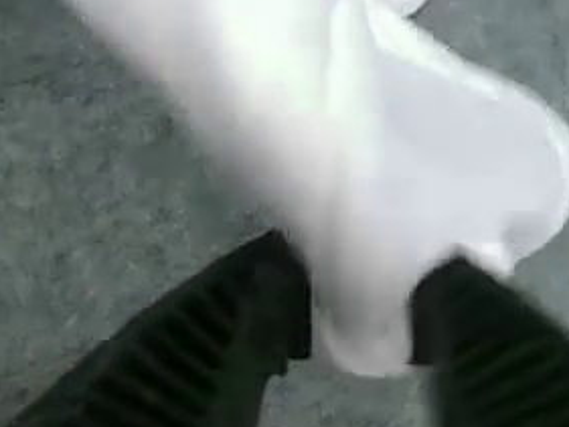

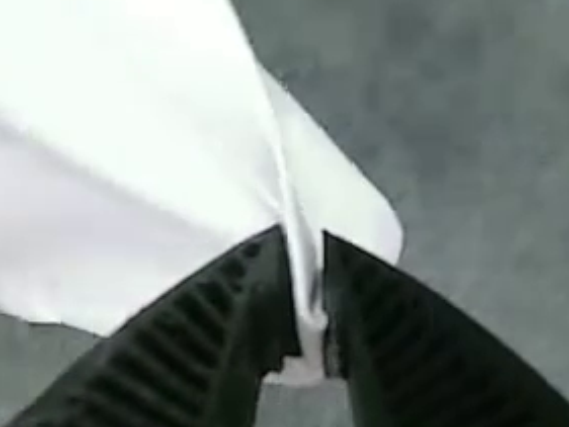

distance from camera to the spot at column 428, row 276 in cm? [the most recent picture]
Approximately 26.2 cm.
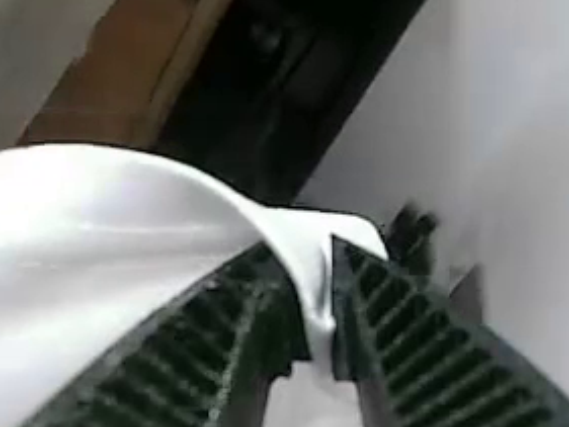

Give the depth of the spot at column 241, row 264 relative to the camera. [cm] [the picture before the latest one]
Approximately 12.8 cm.
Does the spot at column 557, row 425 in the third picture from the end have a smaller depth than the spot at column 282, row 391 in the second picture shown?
Yes.
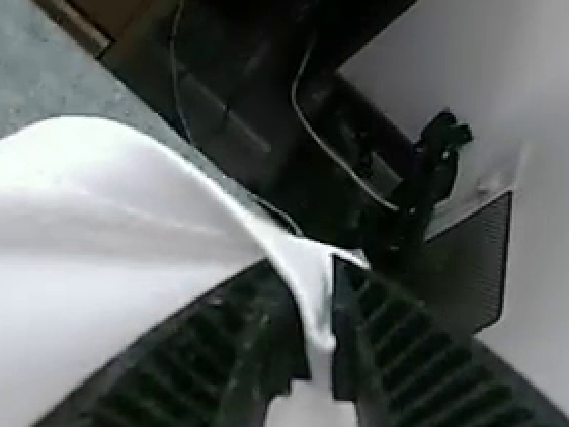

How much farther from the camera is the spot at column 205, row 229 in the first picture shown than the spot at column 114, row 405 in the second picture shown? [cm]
15.5 cm.
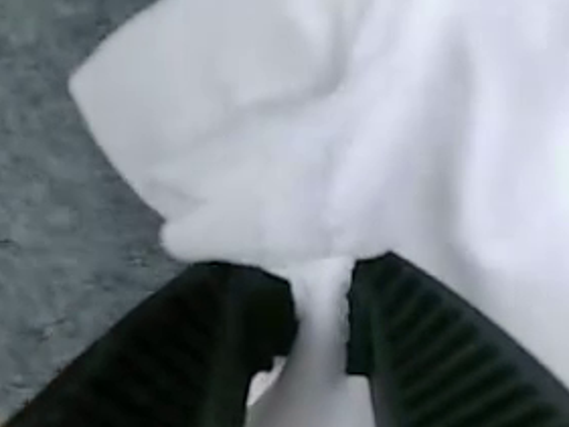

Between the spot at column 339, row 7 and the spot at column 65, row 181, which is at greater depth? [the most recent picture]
The spot at column 65, row 181.
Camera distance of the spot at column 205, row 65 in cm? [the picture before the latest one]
Approximately 123.5 cm.
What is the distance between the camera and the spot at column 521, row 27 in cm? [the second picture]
Approximately 24.9 cm.
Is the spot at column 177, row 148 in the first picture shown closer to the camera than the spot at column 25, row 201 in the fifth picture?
No.
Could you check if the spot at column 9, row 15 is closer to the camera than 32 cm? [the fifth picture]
Yes.
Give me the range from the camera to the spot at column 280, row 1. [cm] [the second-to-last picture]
Approximately 125.7 cm.
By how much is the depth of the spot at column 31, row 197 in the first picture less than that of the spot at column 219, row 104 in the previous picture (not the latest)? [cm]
96.5 cm.
